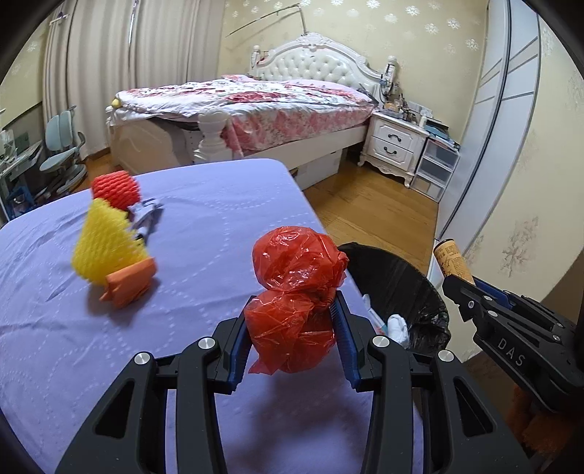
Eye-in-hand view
Prompt: Report the depth value at the surface at (299, 138).
1) 84.9 inches
2) 41.2 inches
3) 361.0 inches
4) 175.1 inches
Response: 2

Prompt: What's the 3D distance the surface at (361, 260) to the surface at (420, 222)?
1) 87.5 inches
2) 278.7 inches
3) 156.1 inches
4) 49.0 inches
Response: 4

Prompt: How much is the distance from the surface at (379, 114) to the surface at (299, 138)?
1) 143.7 inches
2) 41.6 inches
3) 22.4 inches
4) 77.3 inches
Response: 2

Prompt: Please tell me the depth of the surface at (180, 238) as seen from the camera.
1) 8.3 inches
2) 12.4 inches
Response: 1

Prompt: Which is nearer to the camera, would you say: the surface at (420, 222) or the surface at (216, 406)?
1) the surface at (420, 222)
2) the surface at (216, 406)
Response: 2

Prompt: How far is the surface at (180, 238) away from the surface at (431, 143)?
1) 45.6 inches
2) 79.0 inches
3) 15.2 inches
4) 26.3 inches
Response: 2

Prompt: Camera-to-surface at (379, 114) range?
1) 120.1 inches
2) 62.2 inches
Response: 2

